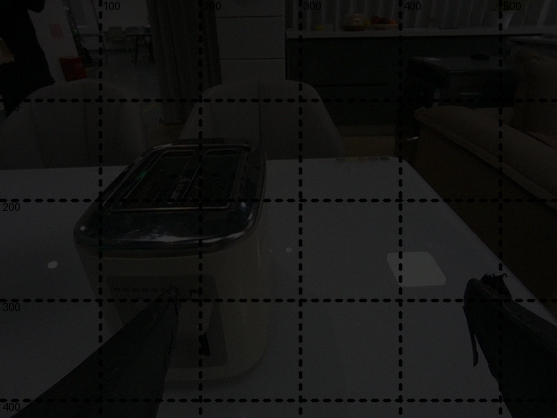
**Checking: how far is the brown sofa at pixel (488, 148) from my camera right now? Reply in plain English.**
The z-distance from the camera to the brown sofa at pixel (488, 148) is 120.5 centimetres.

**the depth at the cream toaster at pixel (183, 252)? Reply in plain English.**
The depth at the cream toaster at pixel (183, 252) is 24.7 centimetres.

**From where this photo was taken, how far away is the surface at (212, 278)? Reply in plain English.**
In camera coordinates, the surface at (212, 278) has a depth of 25.9 centimetres.

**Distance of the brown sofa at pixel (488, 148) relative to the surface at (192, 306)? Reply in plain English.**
A straight line from the surface at (192, 306) to the brown sofa at pixel (488, 148) would be 127.2 centimetres long.

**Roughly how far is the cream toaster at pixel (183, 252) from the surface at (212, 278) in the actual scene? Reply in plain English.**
A string stretched from the cream toaster at pixel (183, 252) to the surface at (212, 278) would measure 3.0 centimetres.

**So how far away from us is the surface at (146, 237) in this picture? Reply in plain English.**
The surface at (146, 237) is at a depth of 25.2 centimetres.

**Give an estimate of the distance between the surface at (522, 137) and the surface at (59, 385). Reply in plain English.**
The distance of the surface at (522, 137) from the surface at (59, 385) is about 143.1 centimetres.

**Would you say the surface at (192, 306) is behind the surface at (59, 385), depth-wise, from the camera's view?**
Yes

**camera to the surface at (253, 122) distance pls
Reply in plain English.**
The surface at (253, 122) appears at a camera distance of 102.6 centimetres.

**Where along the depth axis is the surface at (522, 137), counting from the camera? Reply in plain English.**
The distance between the camera and the surface at (522, 137) comes out to 116.6 centimetres.

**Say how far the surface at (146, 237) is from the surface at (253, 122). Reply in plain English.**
The surface at (146, 237) and the surface at (253, 122) are 82.5 centimetres apart.

